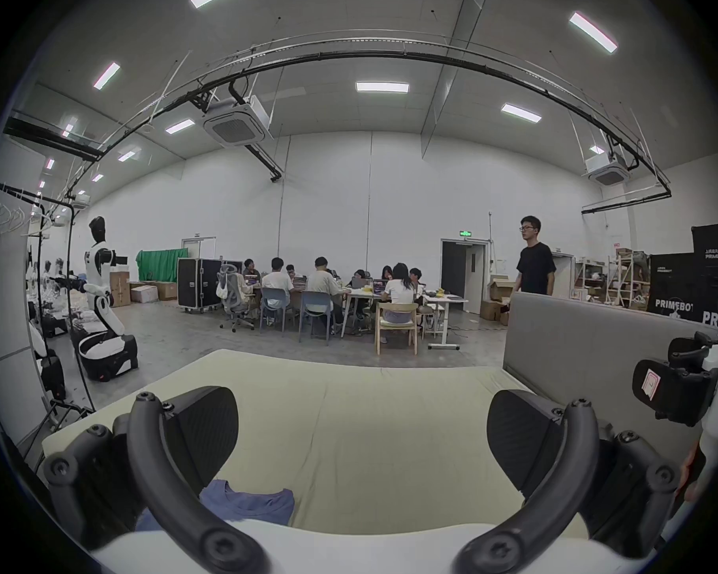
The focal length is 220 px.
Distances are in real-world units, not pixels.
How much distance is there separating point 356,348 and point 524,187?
24.273ft

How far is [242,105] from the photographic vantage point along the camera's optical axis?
7.168ft

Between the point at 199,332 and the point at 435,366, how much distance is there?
12.054 ft

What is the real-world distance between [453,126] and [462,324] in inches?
221.80

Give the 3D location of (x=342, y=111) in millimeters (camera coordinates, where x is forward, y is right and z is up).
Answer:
(4913, -481, 4789)

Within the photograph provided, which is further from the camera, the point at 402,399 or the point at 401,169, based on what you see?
the point at 401,169

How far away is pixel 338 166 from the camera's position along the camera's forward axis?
597.1 cm

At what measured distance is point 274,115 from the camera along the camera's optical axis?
4.832 metres

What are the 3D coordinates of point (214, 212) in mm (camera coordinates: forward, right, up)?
(6205, -4818, 2460)

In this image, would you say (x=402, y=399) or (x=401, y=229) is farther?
(x=401, y=229)

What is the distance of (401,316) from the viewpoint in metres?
2.944

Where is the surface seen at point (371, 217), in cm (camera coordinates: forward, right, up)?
(601.2, 33.9, 193.5)

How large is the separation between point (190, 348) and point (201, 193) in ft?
21.133

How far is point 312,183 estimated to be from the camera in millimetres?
6028

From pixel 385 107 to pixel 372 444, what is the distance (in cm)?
667.2

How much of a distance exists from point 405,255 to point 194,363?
559.3 centimetres

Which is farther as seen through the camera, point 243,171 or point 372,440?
point 243,171

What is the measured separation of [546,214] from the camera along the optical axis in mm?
5682

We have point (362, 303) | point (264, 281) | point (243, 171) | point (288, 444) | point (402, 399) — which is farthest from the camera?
point (243, 171)

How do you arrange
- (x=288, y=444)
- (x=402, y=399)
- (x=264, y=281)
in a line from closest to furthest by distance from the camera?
(x=288, y=444), (x=402, y=399), (x=264, y=281)

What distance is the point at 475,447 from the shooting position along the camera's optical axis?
584 mm

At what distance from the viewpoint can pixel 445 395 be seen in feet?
3.224

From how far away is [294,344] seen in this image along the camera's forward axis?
3.170 metres
